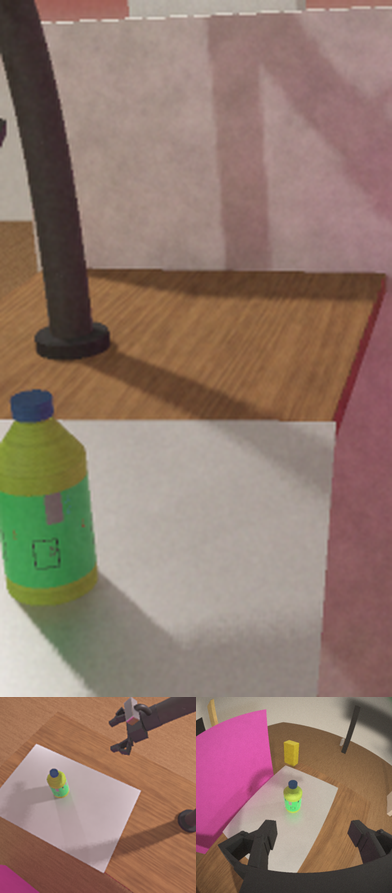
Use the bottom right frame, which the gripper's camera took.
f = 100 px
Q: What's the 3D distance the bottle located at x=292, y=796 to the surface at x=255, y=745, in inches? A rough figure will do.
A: About 22 inches.
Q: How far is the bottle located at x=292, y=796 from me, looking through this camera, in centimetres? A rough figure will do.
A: About 32 centimetres.
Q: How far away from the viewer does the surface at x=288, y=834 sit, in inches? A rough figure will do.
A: About 14 inches.
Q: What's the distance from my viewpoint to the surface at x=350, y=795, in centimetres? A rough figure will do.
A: About 47 centimetres.
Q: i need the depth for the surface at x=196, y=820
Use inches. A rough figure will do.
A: About 18 inches.
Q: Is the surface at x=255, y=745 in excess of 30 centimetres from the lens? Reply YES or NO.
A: YES.
